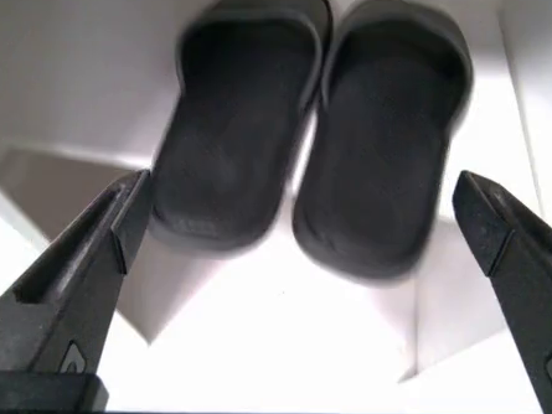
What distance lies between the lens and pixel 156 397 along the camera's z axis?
1.109ft

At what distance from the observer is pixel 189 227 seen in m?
0.190

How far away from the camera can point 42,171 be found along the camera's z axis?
22.7 cm

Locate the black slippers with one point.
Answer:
(375, 143)

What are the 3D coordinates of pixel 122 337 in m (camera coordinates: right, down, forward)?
(-0.136, 0.116, 0.360)

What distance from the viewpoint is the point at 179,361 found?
0.351m

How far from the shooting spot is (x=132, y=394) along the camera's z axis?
1.119ft

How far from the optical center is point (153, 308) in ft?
1.224

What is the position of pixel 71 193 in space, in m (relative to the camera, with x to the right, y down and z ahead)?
(-0.113, -0.007, 0.223)

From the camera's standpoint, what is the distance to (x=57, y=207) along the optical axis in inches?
8.57

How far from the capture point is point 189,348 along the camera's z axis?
0.356 metres
